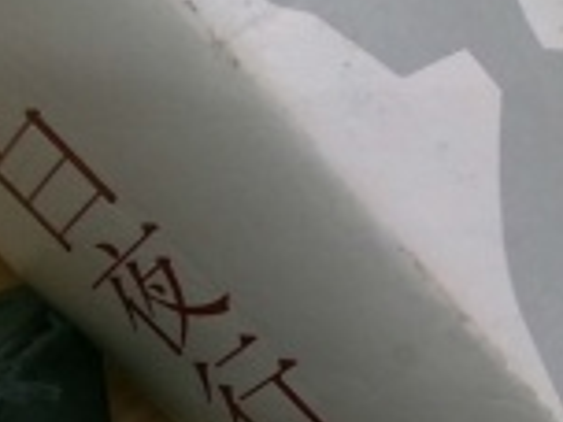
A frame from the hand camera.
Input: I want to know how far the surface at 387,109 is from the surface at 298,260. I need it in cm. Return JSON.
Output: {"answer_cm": 1.3}
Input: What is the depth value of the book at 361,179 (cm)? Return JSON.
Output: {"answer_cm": 5.9}
